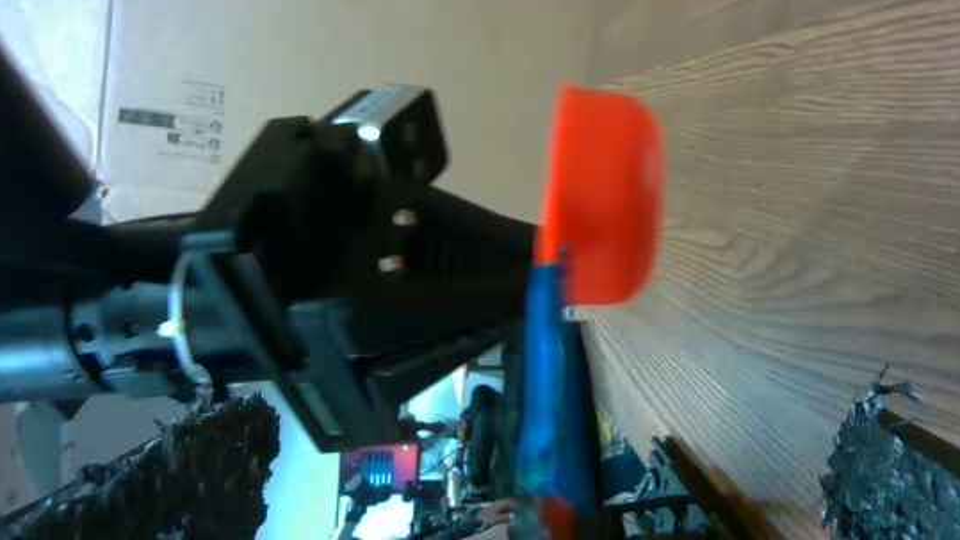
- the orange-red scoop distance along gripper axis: 0.073 meters
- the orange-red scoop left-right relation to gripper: right
